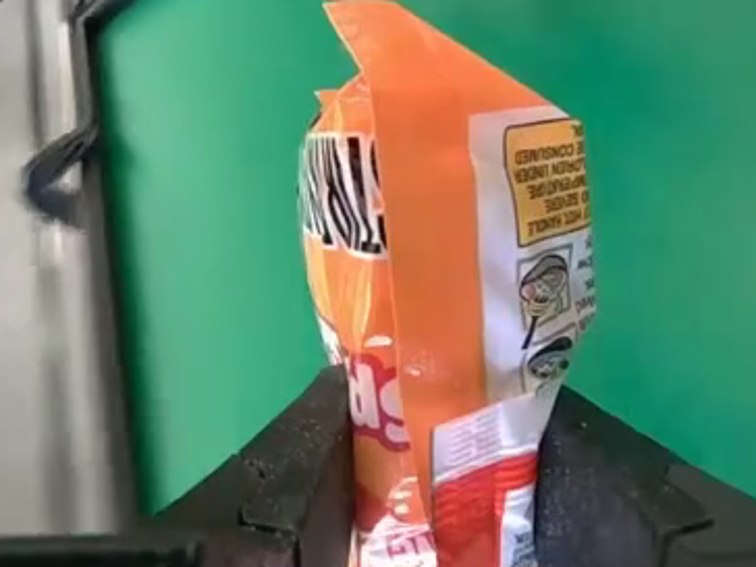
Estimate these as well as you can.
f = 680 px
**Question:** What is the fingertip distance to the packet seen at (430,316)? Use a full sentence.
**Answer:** Measured from the fingertips, the packet seen at (430,316) is 3.3 cm away.

